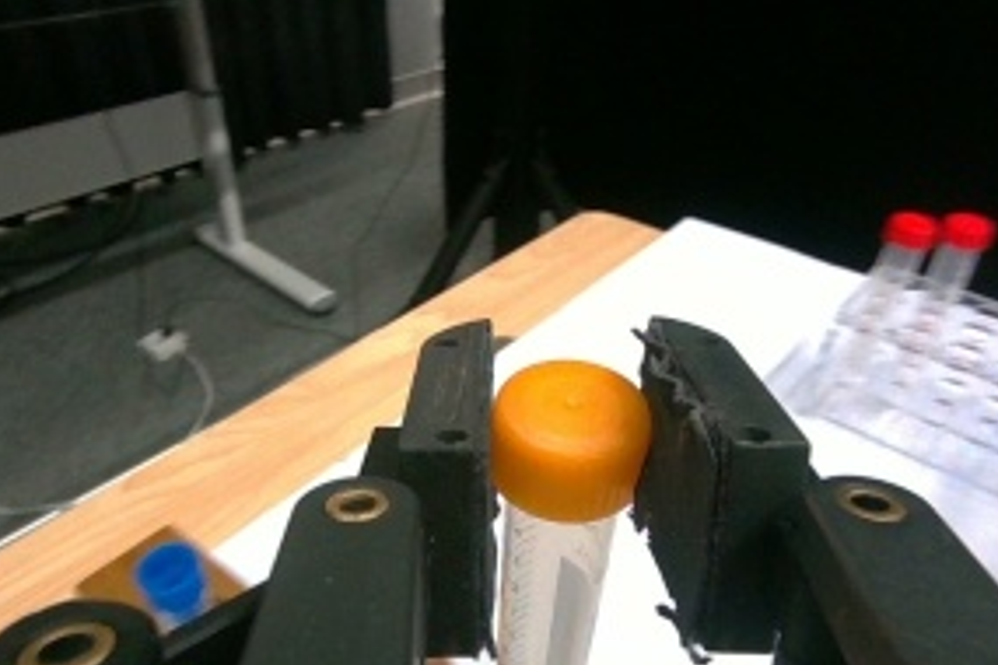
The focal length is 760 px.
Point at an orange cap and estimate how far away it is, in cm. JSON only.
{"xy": [572, 421], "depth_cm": 8.8}
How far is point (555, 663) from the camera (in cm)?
11.4
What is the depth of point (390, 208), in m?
2.095
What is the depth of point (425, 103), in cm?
281.7
